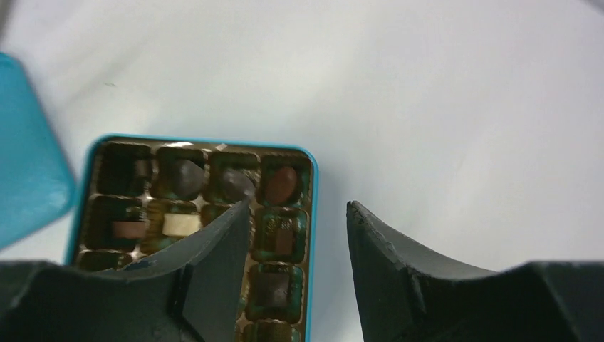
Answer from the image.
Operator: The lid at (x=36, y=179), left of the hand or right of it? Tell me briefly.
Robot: Relative to the gripper, the lid at (x=36, y=179) is on the left.
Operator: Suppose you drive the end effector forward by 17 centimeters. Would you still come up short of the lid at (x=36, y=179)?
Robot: no
